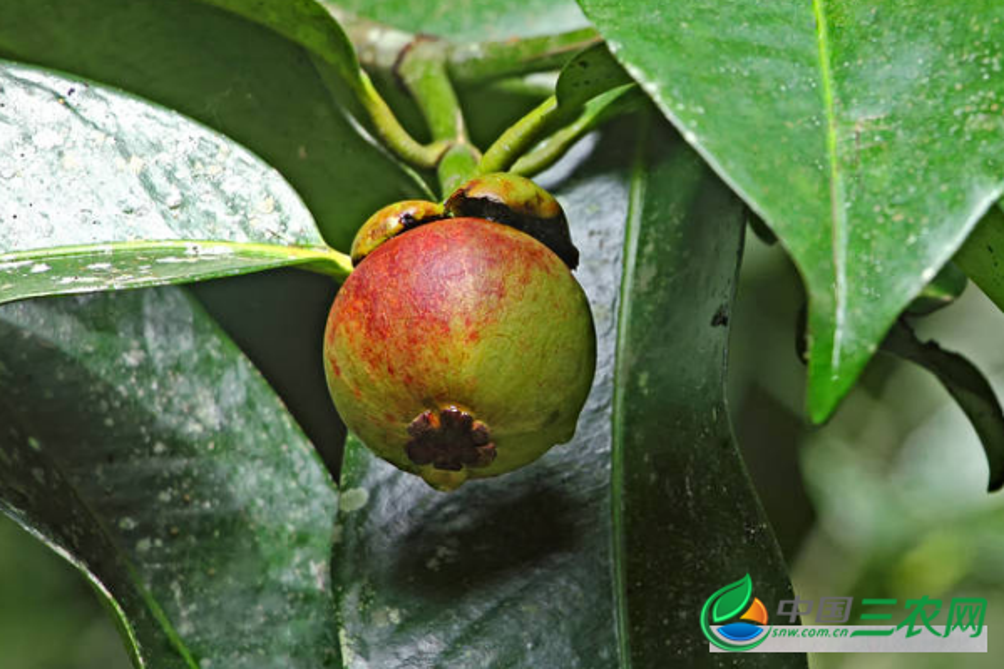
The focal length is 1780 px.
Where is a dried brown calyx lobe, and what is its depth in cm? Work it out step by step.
Position in the image: (516, 209)
Edges: (461, 186), (578, 250)
Span in pixels = √((578 − 461)² + (250 − 186)²) = 133 px
Physical span ≈ 2.5 cm
Distance from the camera = focal length × physical span ÷ span in pixels = 1780 × 2.5 ÷ 133 = 33.5 cm
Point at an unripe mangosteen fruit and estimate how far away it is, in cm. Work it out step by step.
Position in the image: (459, 348)
Edges: (325, 365), (593, 335)
Span in pixels = √((593 − 325)² + (365 − 335)²) = 270 px
Physical span ≈ 4.9 cm
Distance from the camera = focal length × physical span ÷ span in pixels = 1780 × 4.9 ÷ 270 = 32.3 cm
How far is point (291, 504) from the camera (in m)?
0.396
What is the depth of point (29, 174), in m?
0.349
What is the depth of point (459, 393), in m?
0.318
